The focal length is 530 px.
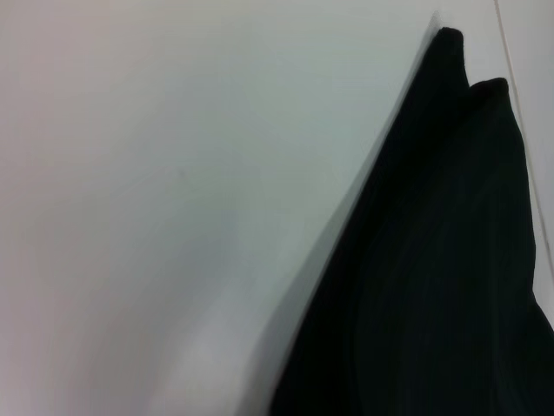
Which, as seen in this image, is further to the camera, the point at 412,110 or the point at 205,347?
the point at 412,110

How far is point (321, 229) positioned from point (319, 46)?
62 mm

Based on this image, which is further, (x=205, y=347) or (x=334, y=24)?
(x=334, y=24)

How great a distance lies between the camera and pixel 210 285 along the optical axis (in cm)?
14.6

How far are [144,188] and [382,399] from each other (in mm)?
117

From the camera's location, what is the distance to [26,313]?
0.106 metres

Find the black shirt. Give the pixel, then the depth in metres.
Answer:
[450,261], 0.231 metres

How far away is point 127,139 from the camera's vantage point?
0.122m

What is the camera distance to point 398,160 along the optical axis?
21.8 centimetres

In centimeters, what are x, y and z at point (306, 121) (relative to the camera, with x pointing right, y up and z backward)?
(1.0, 2.9, -17.6)

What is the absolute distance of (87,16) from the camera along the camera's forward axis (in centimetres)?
11.3

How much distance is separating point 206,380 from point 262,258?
0.039m

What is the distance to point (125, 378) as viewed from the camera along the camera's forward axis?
12.6cm

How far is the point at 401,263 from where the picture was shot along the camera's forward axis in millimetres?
200

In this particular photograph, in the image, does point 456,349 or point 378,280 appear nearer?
point 378,280

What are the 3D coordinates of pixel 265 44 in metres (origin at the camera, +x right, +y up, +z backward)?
(-0.003, 0.048, -0.158)

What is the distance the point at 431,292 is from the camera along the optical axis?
0.220 meters

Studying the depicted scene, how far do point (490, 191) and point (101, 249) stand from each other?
189 millimetres
